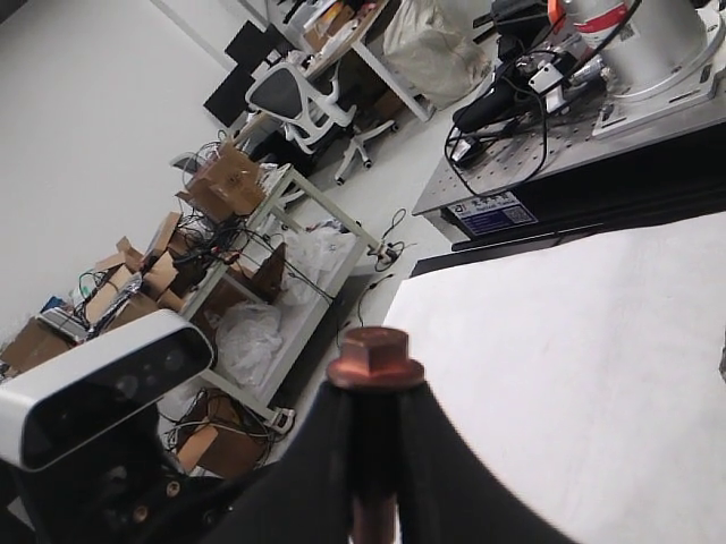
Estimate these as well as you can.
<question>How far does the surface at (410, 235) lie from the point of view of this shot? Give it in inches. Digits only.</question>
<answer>108.4</answer>
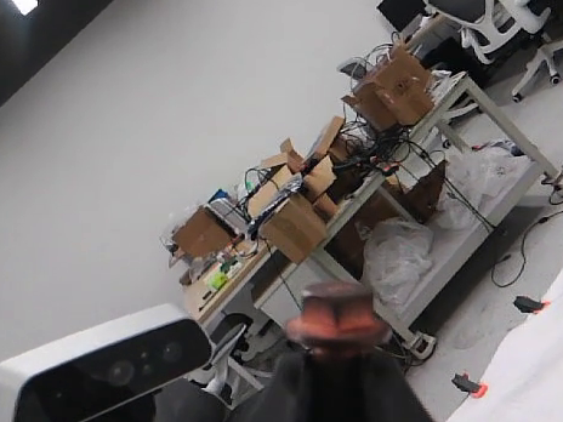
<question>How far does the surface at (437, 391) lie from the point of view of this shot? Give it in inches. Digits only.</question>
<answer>85.5</answer>
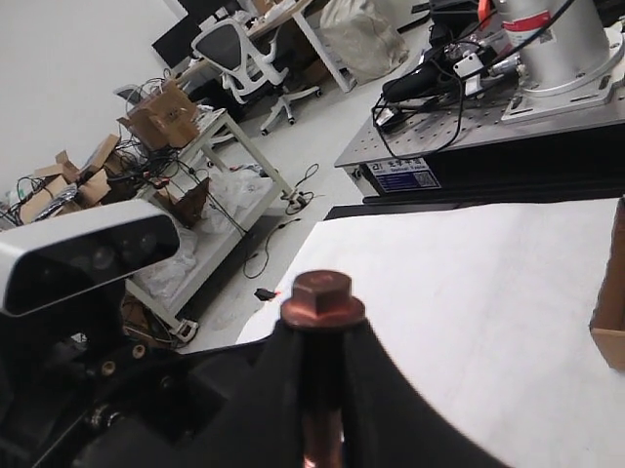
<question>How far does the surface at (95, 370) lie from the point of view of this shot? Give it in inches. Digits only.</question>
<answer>6.4</answer>
